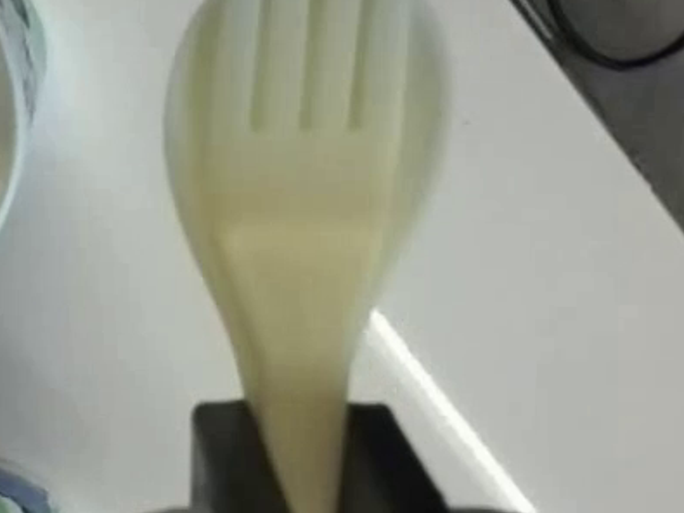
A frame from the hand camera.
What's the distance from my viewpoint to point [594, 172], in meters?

0.360

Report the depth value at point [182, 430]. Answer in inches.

14.7

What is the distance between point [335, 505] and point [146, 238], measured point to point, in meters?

0.198

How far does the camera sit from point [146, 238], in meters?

0.358

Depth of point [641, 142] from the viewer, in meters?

1.260

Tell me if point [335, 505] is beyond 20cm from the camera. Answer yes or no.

No.

